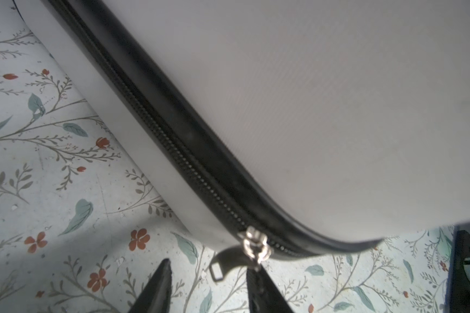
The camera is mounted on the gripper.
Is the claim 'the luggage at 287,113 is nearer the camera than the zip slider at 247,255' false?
No.
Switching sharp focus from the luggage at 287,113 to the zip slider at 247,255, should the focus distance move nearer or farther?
Farther.
